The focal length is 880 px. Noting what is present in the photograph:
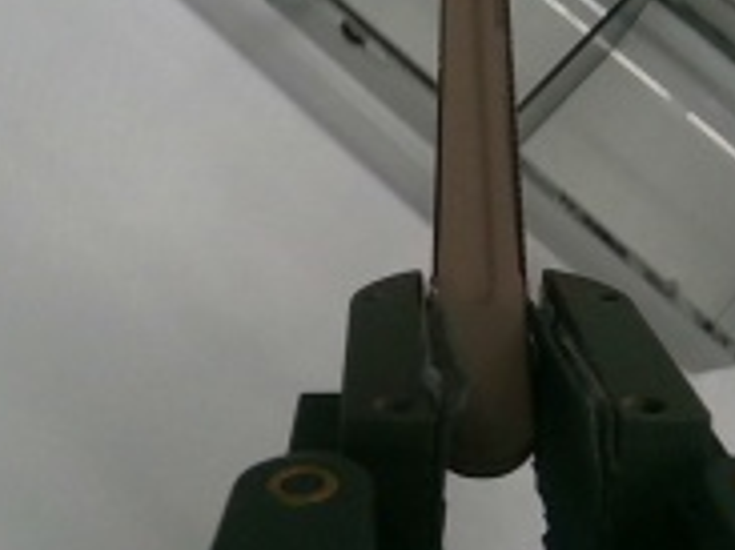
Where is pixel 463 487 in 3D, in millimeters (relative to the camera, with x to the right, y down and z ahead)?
(21, 45, 183)

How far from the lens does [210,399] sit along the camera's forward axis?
19.1 cm

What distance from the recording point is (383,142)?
0.200 m

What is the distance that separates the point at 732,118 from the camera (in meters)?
0.190

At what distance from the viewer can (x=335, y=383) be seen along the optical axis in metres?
0.189

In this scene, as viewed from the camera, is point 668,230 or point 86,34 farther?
point 86,34

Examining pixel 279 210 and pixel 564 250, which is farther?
pixel 279 210

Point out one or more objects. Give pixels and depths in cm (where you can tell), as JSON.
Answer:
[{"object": "thin brown rod", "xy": [475, 118], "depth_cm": 9.6}, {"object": "box", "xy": [604, 218]}]

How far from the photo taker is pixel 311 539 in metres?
0.063

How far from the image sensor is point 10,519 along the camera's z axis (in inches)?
7.46

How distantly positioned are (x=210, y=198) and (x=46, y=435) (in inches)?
2.48

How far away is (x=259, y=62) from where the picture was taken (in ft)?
0.675

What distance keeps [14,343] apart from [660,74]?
0.512 feet

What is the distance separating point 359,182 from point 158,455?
74 millimetres

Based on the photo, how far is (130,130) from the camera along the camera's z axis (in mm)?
205

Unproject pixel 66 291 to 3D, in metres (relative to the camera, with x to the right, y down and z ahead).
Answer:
(-0.067, 0.004, 0.198)

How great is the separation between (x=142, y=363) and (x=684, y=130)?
0.130m
